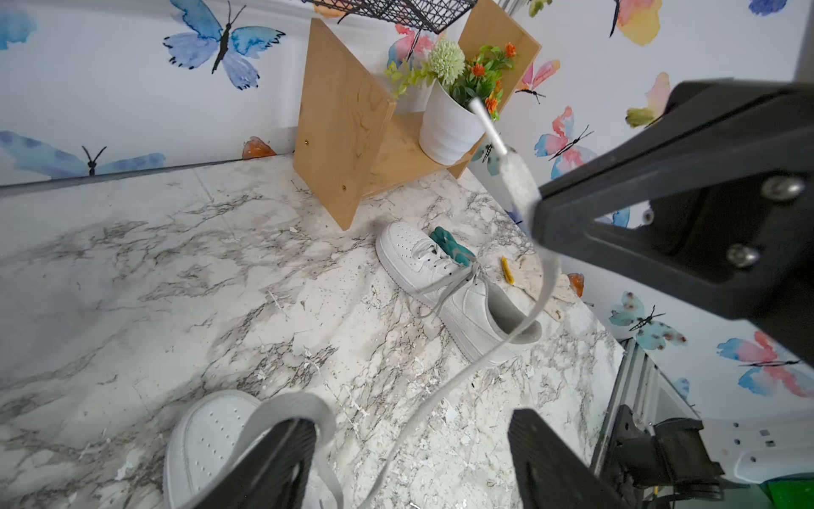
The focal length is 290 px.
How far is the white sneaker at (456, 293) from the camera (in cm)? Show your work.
Real size: about 23.6 cm
Edge pixels: (391, 224), (501, 341)
Apparent size = sqrt((501 - 391)^2 + (341 - 224)^2) = 161 px
Depth = focal length * real size / apparent size = 290 * 23.6 / 161 = 42.5 cm
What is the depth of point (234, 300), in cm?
35.4
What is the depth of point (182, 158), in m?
0.424
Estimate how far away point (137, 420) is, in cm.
26.5
